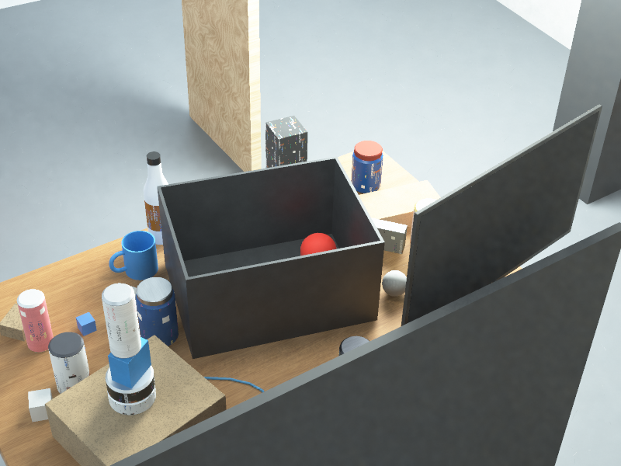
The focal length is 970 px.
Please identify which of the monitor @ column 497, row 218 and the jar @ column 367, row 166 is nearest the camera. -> the monitor
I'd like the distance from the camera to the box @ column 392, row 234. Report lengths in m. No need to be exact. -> about 2.2 m
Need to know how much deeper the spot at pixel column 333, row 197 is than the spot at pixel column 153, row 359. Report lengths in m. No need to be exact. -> about 0.4 m
